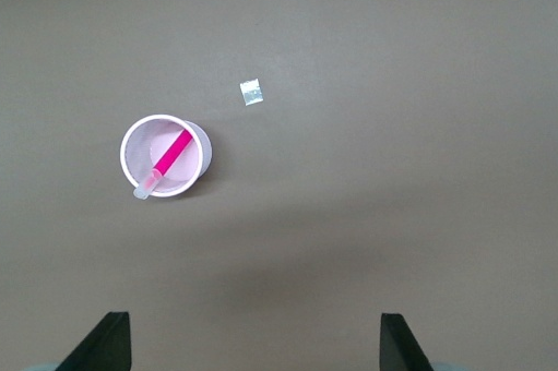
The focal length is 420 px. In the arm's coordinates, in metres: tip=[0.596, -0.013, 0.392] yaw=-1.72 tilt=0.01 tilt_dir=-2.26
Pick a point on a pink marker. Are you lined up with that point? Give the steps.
Pink marker: at (165, 163)
Where the gripper would land: (273, 181)
Error right in the image ≈ -0.122 m
Error up in the image ≈ 0.034 m
Image right, in the arm's axes = (cos(yaw), sin(yaw)) = (cos(-1.72), sin(-1.72)) = (-0.149, -0.989)
Image up, in the arm's axes = (-sin(yaw), cos(yaw)) = (0.989, -0.149)
Move = error right × image right + error up × image up = -0.122 × (-0.149, -0.989) + 0.034 × (0.989, -0.149) = (0.052, 0.116) m
Target = tip + move = (0.596, -0.013) + (0.052, 0.116) = (0.648, 0.103) m
Distance to move = √(0.052² + 0.116²) = 0.127 m
Lined up (within 0.02 m)? 0.127 ≥ 0.02, so no
